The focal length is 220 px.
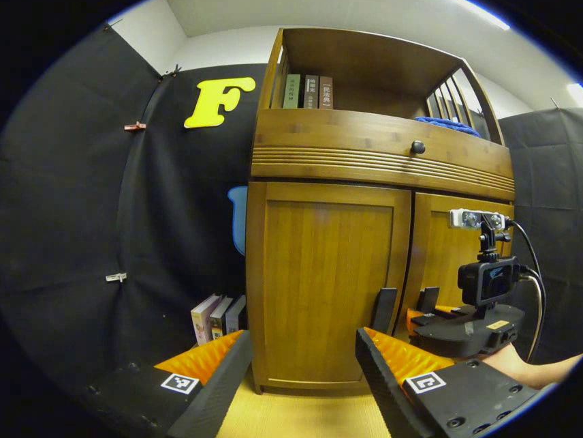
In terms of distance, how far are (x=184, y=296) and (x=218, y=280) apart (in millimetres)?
195

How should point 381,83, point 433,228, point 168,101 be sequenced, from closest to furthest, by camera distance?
point 433,228 < point 381,83 < point 168,101

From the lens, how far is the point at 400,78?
23.08 inches

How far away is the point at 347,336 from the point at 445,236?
288mm

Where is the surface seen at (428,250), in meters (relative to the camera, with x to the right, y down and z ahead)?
(0.246, 0.062, 0.334)

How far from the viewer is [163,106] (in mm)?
754

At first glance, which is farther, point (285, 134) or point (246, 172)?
point (246, 172)

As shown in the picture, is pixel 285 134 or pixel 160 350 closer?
pixel 285 134

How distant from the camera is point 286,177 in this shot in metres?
0.36

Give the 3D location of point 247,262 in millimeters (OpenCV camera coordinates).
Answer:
(-76, 83, 360)

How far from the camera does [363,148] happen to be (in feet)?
1.13

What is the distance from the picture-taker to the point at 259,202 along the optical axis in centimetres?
35.8

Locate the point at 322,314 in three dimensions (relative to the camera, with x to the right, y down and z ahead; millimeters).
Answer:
(55, 197, 360)

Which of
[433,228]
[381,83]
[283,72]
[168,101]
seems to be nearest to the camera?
[433,228]

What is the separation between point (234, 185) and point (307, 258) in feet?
1.75

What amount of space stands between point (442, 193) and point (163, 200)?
91.2 centimetres

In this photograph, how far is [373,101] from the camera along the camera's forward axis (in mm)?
706

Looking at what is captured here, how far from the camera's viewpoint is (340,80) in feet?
2.25

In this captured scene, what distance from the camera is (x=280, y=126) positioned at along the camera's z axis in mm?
357

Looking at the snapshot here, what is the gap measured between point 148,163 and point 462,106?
3.987 feet

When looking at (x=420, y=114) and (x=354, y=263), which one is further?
(x=420, y=114)

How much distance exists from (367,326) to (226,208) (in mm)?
647

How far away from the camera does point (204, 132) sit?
782 mm
